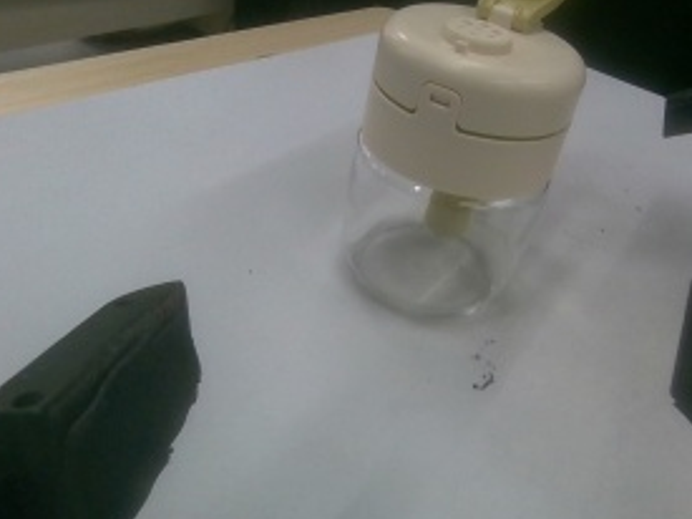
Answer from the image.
In camera coordinates, pixel (544, 482) has a depth of 19.0 cm.
With pixel (617, 437) set to zero depth, pixel (295, 235) sits at 7.1 cm.
The range from the camera to the jar at (464, 157) is 18.7 cm.
Measured from the camera, pixel (315, 323) is 23.5 cm away.
distance from the jar at (464, 157) to pixel (172, 432) is roughly 13.9 cm
The depth of pixel (86, 81) exceeds that of pixel (172, 432) by 34.1 cm.
